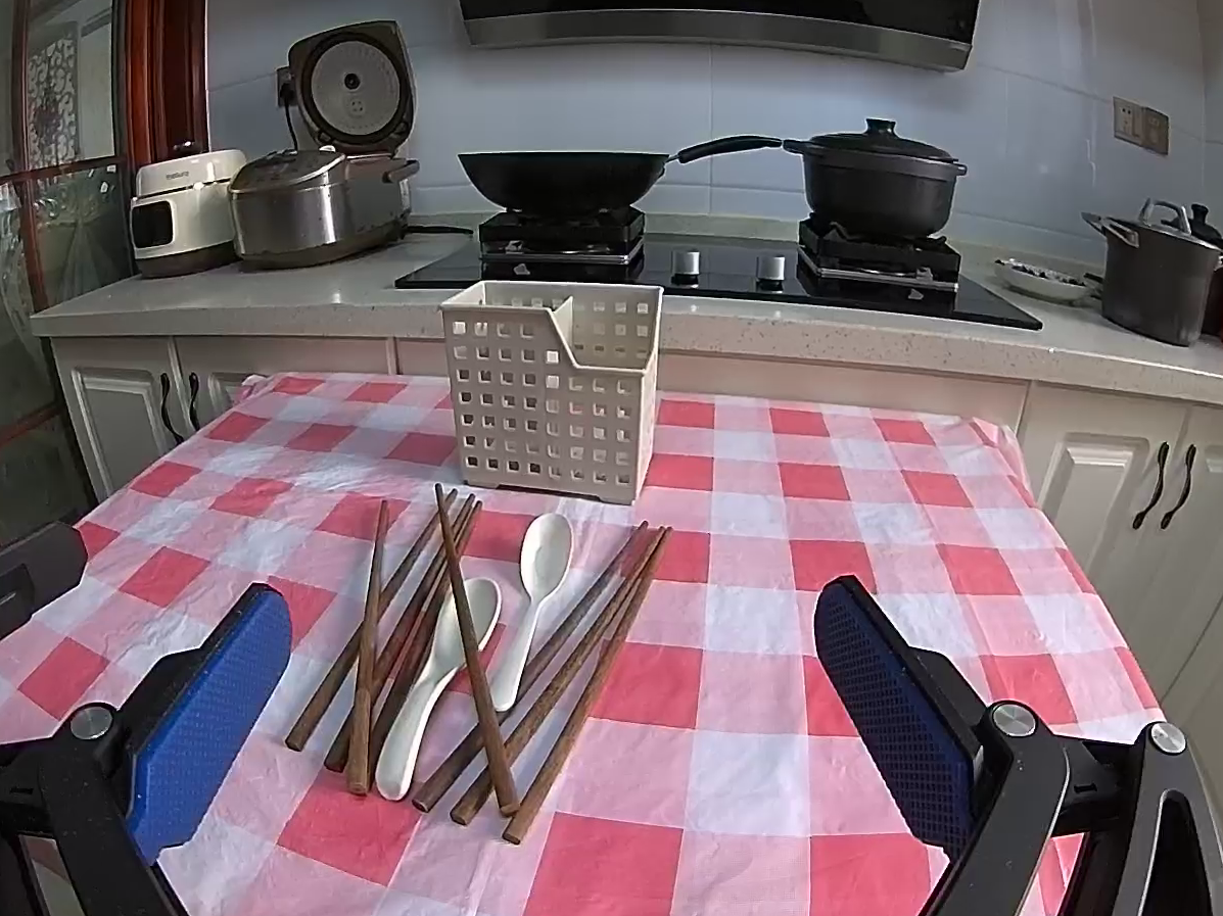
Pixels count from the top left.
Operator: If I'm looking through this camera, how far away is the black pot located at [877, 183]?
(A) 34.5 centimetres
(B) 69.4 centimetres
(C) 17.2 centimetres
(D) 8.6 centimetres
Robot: (B)
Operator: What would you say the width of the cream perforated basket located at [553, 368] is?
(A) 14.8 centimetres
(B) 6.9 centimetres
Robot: (A)
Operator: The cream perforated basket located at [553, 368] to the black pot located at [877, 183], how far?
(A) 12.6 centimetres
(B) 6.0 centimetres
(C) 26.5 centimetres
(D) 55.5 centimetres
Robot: (D)
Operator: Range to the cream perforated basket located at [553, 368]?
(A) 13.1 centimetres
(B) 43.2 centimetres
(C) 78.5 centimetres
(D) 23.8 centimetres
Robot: (B)
